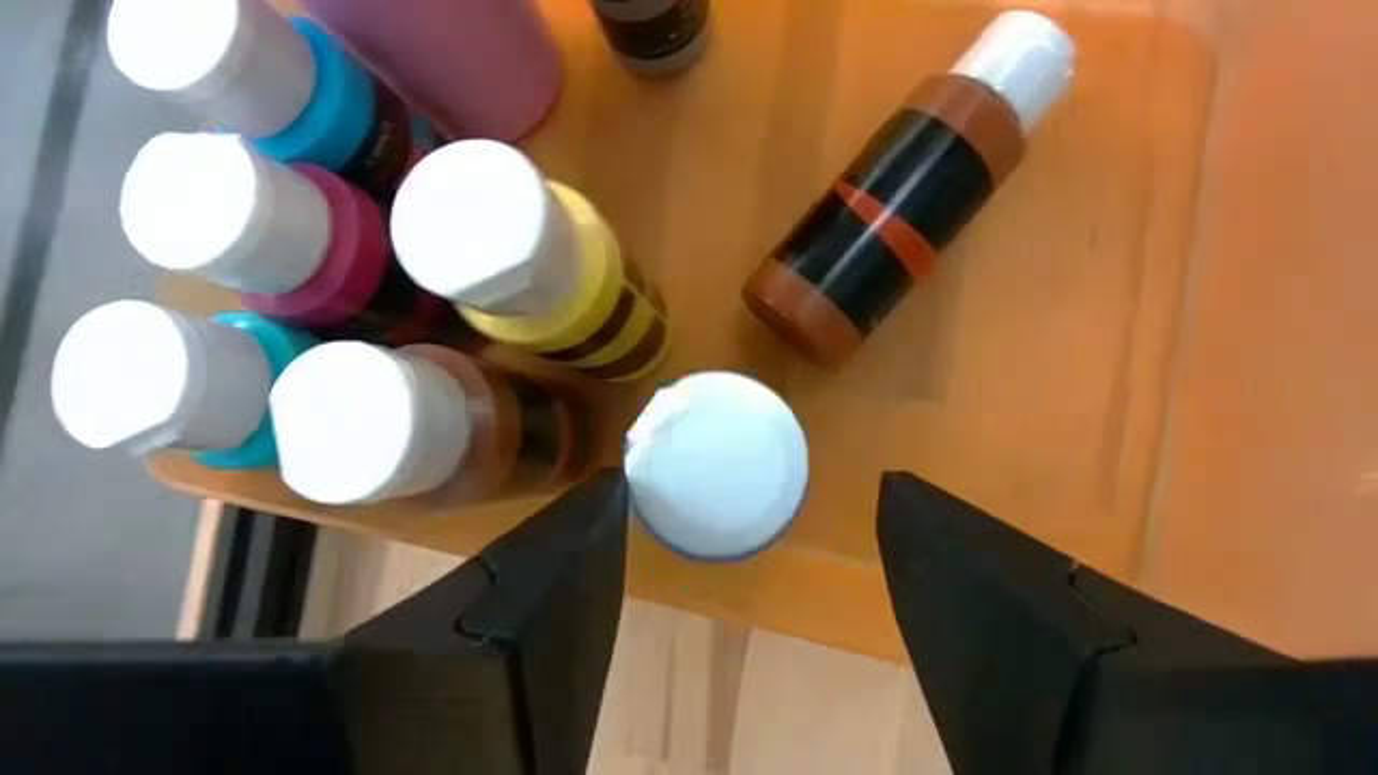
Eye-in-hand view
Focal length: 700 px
1. Hey, how wide's the blue-bodied bottle?
0.027 m
2. I want to know how far the blue-bodied bottle is from the camera.
0.100 m
